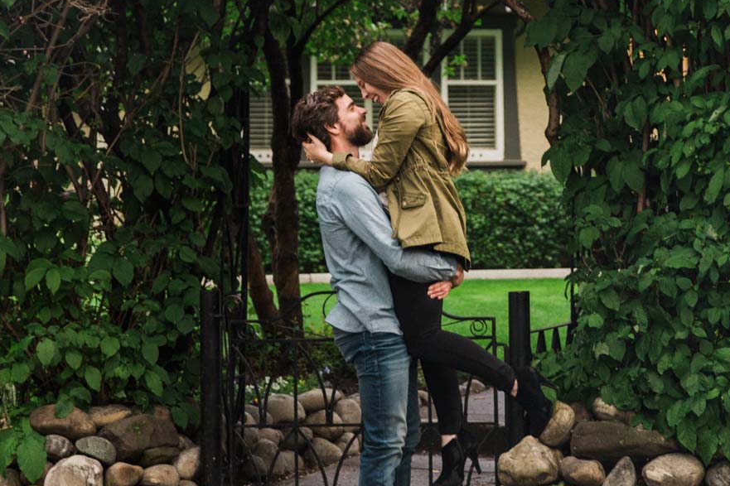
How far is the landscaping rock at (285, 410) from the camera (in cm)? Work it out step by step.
Edges: (265, 410), (305, 410)
True span ~ 24.3 cm
Span in pixels = 305 - 265 = 40 px
Focal length ~ 1410 px
Depth = focal length * true span / span in pixels = 1410 * 24.3 / 40 = 856.6 cm
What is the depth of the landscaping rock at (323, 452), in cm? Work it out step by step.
Edges: (308, 448), (340, 459)
True span ~ 20.0 cm
Span in pixels = sqrt((340 - 308)**2 + (459 - 448)**2) = 34 px
Depth = focal length * true span / span in pixels = 1410 * 20.0 / 34 = 829.4 cm
